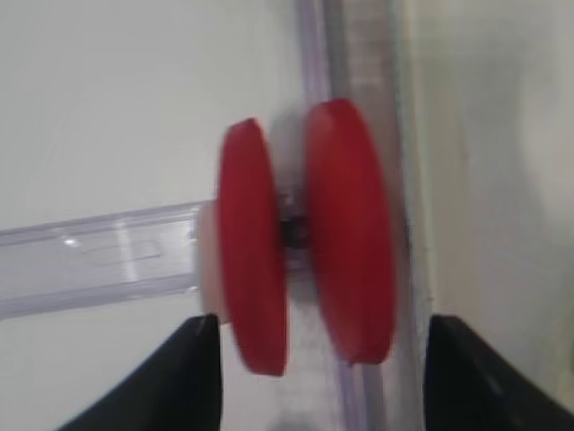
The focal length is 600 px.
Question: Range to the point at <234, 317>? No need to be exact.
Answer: 16 cm

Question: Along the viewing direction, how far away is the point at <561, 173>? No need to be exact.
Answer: 23 cm

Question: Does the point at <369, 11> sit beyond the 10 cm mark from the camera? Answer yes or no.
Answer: Yes

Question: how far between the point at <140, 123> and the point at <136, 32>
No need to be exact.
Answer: 3 cm

